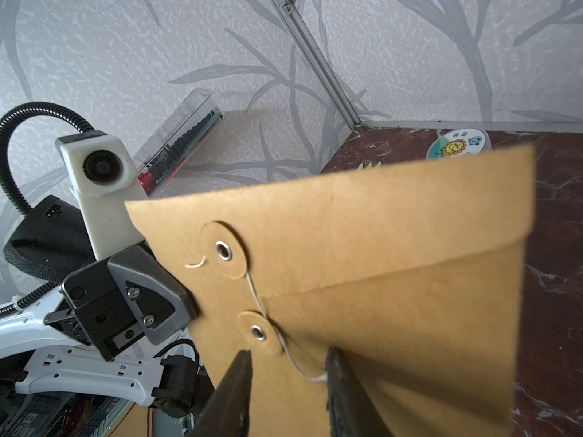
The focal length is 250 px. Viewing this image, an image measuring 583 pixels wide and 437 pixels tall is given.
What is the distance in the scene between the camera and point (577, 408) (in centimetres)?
24.5

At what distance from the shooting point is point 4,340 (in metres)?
0.270

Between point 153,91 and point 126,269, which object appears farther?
point 153,91

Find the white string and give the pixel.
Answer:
(254,294)

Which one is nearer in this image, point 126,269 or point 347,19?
point 126,269

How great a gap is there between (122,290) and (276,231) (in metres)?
0.148

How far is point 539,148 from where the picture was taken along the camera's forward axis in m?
0.400

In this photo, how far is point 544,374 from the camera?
269mm

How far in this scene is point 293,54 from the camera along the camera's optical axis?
0.700 metres

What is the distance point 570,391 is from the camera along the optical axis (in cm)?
25.2

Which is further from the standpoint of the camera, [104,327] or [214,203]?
[104,327]

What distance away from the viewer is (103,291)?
0.533 ft

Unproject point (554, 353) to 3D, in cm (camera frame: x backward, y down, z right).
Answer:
(-27.3, 13.7, 28.7)

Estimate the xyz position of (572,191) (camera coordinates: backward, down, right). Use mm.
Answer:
(-342, -34, 382)

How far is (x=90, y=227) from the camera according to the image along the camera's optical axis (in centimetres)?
16.9

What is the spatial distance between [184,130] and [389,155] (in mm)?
497

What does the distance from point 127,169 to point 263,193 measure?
0.458 ft

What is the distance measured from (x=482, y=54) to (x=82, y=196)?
23.28 inches
